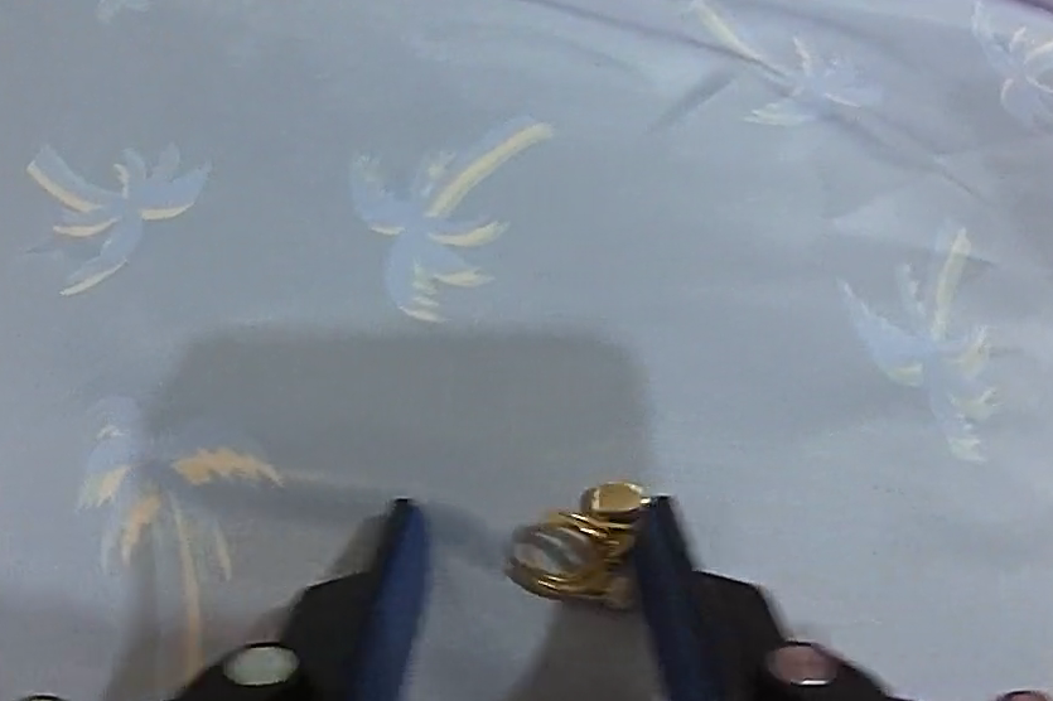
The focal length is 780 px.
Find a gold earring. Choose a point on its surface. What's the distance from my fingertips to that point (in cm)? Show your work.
Where the fingertips would meet: pixel (526, 518), depth ≈ 13.1 cm
Gold earring: pixel (579, 547), depth ≈ 12.5 cm
Forward = object depth − fingertip depth = 12.5 − 13.1 = -0.6 cm
Right of the fingertips ≈ 0.9 cm
Down from the fingertips ≈ 0.4 cm
Distance = √(forward² + right² + down²) = √((-0.6)² + 0.9² + 0.4²) = 1.2 cm
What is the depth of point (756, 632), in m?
0.086
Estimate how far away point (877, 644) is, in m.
0.119
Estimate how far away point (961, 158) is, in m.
0.170
